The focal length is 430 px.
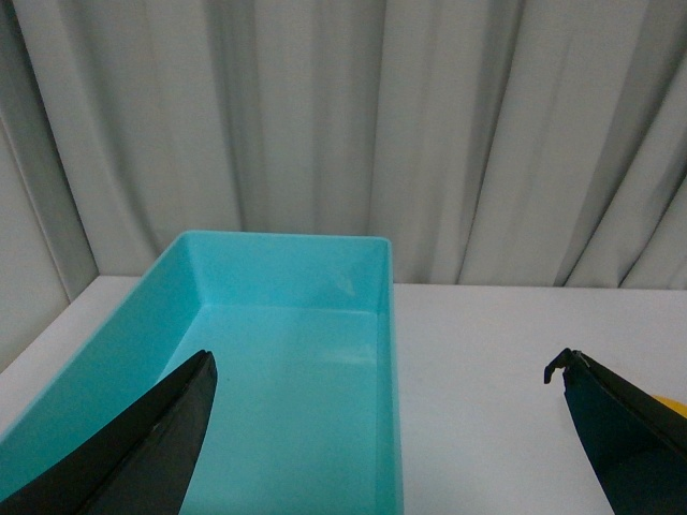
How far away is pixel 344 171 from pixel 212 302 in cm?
23.3

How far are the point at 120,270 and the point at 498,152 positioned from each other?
51.7cm

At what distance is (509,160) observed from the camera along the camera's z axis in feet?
1.532

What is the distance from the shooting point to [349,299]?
52.4cm

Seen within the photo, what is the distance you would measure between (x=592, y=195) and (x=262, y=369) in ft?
1.402

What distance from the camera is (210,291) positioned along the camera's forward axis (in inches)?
21.05

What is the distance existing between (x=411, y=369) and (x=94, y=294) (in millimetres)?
426

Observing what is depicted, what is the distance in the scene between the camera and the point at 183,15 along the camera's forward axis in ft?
1.324

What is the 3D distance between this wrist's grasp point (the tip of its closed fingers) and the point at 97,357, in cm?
32.1

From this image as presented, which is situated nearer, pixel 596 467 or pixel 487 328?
pixel 596 467

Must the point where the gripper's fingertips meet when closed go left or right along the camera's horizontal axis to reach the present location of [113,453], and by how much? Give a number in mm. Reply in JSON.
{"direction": "left", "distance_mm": 45}

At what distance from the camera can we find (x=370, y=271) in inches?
19.69

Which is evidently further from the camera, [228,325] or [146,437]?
[228,325]

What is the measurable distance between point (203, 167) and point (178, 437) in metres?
0.457

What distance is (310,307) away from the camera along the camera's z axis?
0.535 metres

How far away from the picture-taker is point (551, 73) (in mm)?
412

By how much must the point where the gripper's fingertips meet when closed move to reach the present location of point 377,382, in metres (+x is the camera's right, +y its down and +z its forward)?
(0.026, 0.099, 0.333)

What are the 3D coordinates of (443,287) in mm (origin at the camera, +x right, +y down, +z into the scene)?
(137, 32, 586)

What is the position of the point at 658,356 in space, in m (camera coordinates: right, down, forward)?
(0.355, 0.105, 0.477)

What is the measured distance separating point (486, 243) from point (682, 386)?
251 millimetres

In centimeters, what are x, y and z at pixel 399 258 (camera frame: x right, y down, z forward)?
(7.5, -0.7, 56.6)

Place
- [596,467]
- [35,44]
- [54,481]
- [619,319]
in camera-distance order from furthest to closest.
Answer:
[619,319] > [35,44] > [596,467] > [54,481]

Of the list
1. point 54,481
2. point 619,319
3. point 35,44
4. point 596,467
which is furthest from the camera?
point 619,319

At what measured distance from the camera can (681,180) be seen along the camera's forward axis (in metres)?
0.486

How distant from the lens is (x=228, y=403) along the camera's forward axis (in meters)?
0.411

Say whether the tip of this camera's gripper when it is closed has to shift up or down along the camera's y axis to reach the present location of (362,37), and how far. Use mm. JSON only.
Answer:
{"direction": "up", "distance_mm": 245}

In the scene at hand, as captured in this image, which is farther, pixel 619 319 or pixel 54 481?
pixel 619 319
